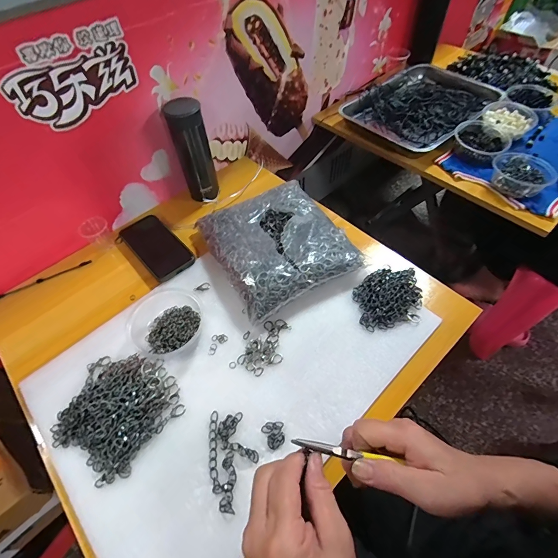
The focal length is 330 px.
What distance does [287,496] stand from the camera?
246 mm

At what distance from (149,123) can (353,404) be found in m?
0.604

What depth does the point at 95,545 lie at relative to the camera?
0.379 meters

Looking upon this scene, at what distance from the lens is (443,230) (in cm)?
106.2

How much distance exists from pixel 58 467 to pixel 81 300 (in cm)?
28.4

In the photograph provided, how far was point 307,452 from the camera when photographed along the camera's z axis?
0.945ft

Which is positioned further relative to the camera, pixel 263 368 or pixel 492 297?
pixel 492 297

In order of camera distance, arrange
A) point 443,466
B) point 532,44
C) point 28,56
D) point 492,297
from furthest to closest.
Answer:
point 532,44, point 492,297, point 28,56, point 443,466

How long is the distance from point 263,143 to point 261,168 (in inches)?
3.65

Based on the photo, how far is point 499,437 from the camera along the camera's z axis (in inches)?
34.04

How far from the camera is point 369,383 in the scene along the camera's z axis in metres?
0.472

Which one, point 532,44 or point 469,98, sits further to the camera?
point 532,44

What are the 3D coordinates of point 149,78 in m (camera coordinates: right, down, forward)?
(-0.223, -0.346, 0.569)

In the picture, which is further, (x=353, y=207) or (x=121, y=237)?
(x=353, y=207)

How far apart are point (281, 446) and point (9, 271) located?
0.583m

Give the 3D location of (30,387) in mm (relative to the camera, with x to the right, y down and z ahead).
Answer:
(-372, 162, 493)

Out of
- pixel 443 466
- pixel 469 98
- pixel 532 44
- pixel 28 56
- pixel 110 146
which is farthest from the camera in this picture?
pixel 532 44

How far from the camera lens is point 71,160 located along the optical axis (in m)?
0.615

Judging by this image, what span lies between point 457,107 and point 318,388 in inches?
30.07

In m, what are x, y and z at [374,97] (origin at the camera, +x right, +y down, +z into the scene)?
(0.244, -0.465, 0.846)

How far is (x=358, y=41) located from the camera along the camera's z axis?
2.705ft

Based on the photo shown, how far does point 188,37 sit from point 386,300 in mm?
557

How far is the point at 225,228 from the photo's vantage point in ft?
1.981
